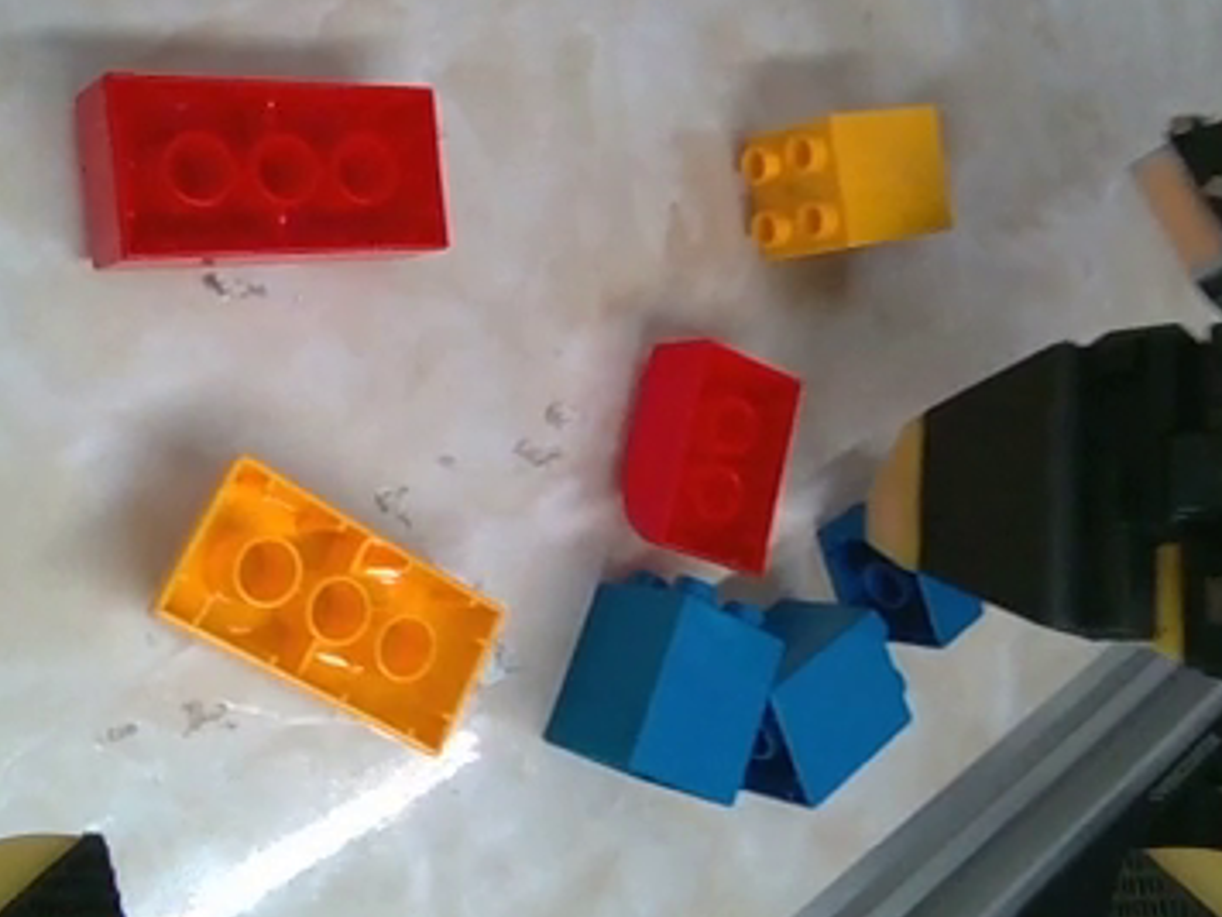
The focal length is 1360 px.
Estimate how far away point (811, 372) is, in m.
0.354
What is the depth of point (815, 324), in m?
0.355
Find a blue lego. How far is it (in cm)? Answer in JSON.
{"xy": [671, 671], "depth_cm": 28.3}
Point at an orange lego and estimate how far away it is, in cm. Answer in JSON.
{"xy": [279, 578], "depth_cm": 24.3}
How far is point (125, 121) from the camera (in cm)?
22.8
